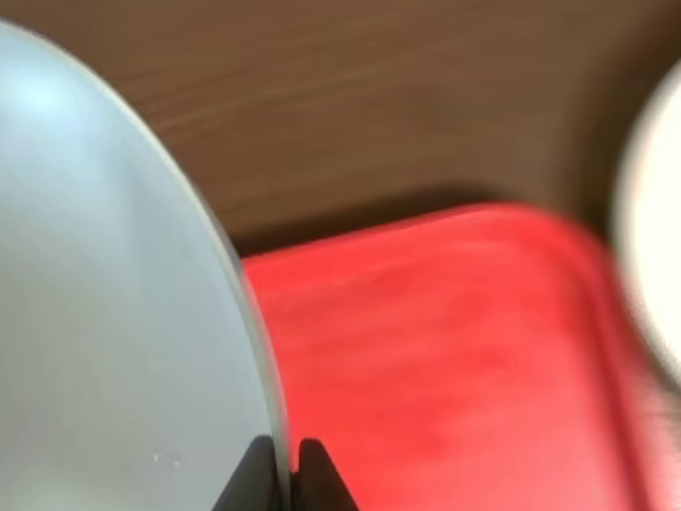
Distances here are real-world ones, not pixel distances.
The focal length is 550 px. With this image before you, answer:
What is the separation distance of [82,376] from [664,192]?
0.783 feet

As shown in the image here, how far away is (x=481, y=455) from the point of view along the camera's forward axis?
0.24 meters

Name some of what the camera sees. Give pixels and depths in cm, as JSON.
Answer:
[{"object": "tray", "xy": [461, 403], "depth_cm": 24.4}]

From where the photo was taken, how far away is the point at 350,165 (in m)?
0.25

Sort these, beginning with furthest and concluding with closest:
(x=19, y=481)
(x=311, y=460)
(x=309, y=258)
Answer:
(x=309, y=258)
(x=19, y=481)
(x=311, y=460)

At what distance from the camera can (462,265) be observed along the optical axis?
24.9cm

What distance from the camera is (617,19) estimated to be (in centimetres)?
25.8

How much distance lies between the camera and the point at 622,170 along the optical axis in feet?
0.83

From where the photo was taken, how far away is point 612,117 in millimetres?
255

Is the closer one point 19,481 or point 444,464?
point 19,481

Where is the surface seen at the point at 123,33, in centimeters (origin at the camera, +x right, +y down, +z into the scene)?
(-10.6, -10.8, 25.8)

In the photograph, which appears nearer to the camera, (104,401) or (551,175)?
(104,401)

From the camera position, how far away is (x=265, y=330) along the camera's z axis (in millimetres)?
245

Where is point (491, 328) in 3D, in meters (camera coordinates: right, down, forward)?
(0.065, 0.032, 0.247)

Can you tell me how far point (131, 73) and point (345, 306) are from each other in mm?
151

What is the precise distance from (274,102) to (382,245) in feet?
0.28

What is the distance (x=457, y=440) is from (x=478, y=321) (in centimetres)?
5.2

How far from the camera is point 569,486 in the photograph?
9.53 inches
